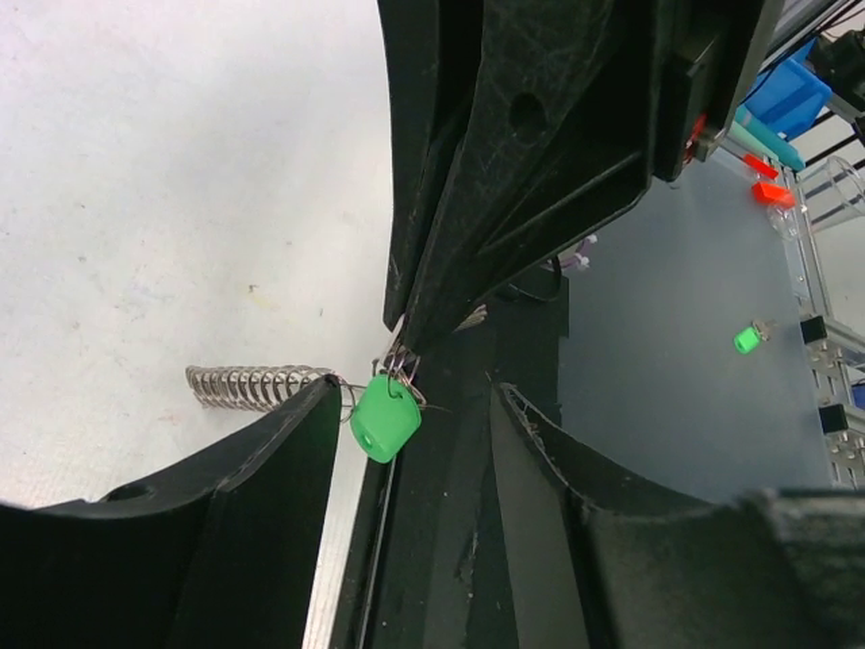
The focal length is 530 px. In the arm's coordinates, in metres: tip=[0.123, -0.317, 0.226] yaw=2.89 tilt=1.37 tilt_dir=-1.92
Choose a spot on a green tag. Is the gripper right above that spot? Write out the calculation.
Green tag: pixel (385, 418)
Spot straight below the gripper: (386, 410)
Error right in the image ≈ 0.000 m
Error up in the image ≈ -0.002 m
Image right, in the arm's axes = (cos(yaw), sin(yaw)) = (cos(2.89), sin(2.89)) = (-0.969, 0.249)
Image up, in the arm's axes = (-sin(yaw), cos(yaw)) = (-0.249, -0.969)
Move = error right × image right + error up × image up = 0.000 × (-0.969, 0.249) + (-0.002) × (-0.249, -0.969) = (0.000, 0.002) m
Target = tip + move = (0.123, -0.317) + (0.000, 0.002) = (0.123, -0.315) m
Length of the move = √(0.000² + 0.002²) = 0.002 m
Lined up (within 0.02 m)? 0.002 < 0.02, so yes
